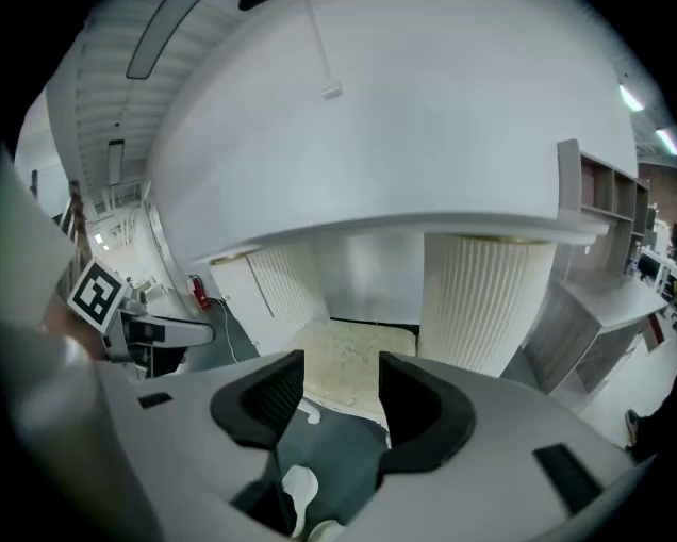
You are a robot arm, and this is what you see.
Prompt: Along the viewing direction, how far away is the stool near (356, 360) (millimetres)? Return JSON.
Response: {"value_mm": 366}

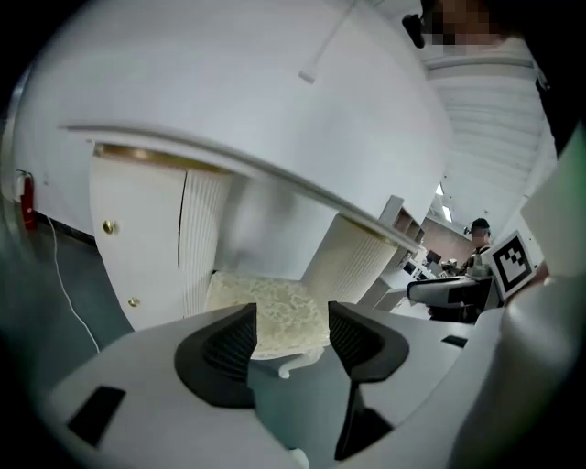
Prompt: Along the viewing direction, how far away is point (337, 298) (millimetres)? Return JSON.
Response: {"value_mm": 465}

